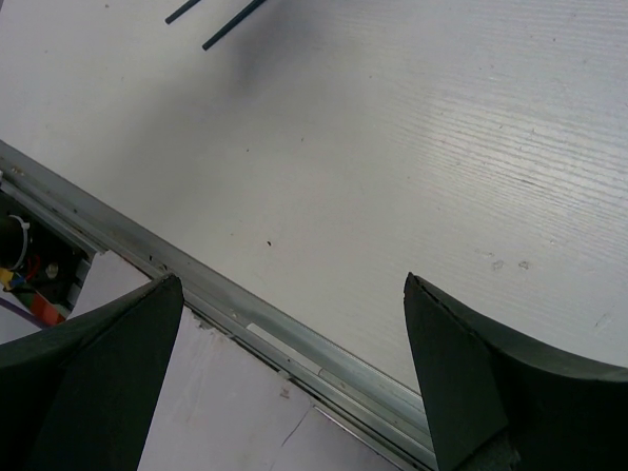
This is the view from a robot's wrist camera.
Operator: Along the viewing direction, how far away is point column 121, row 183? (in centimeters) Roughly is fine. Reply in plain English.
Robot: I'd say 44 centimetres.
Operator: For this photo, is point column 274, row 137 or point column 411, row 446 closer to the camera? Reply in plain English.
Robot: I'd say point column 411, row 446.
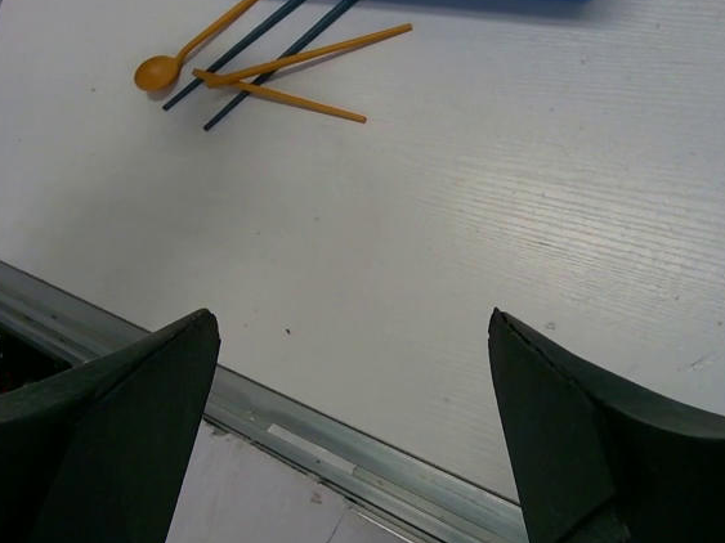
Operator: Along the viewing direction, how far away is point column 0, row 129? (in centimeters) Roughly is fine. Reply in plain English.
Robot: I'd say 61 centimetres.
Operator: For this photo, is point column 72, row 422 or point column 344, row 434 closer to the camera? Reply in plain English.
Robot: I'd say point column 72, row 422.
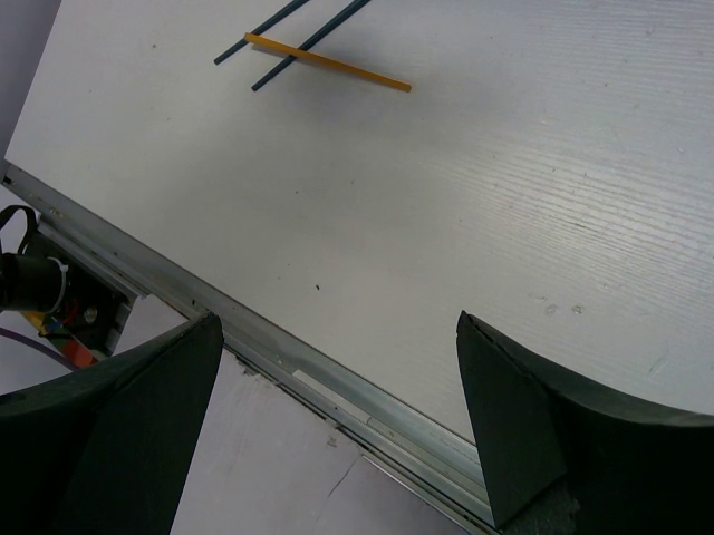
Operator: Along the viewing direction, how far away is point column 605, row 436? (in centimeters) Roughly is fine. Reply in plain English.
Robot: I'd say 6 centimetres.
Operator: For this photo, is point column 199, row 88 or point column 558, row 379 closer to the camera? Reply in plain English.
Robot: I'd say point column 558, row 379.
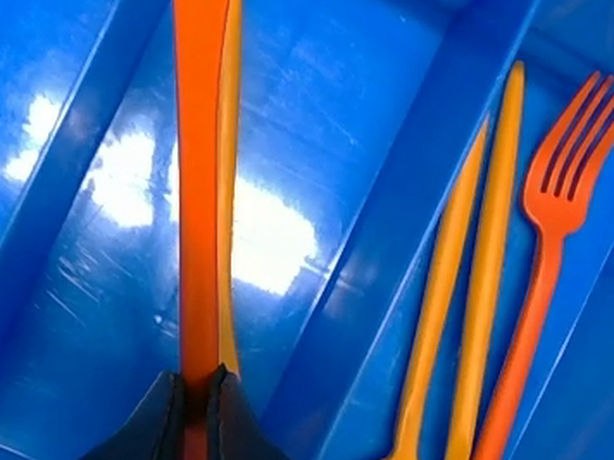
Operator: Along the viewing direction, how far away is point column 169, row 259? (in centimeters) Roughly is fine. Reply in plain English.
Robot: I'd say 20 centimetres.
